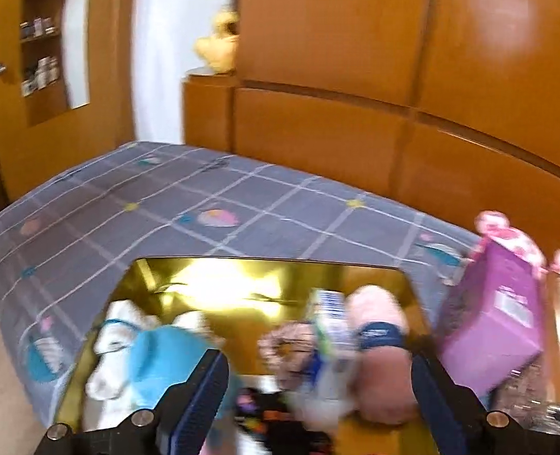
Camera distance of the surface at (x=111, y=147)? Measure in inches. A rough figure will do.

67 in

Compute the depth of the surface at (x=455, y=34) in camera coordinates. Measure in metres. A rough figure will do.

0.37 m

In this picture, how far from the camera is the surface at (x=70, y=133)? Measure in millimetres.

1409 mm

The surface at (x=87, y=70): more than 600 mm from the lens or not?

yes

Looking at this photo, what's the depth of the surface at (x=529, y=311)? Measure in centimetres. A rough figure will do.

18 cm

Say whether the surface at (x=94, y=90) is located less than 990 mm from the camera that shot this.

no

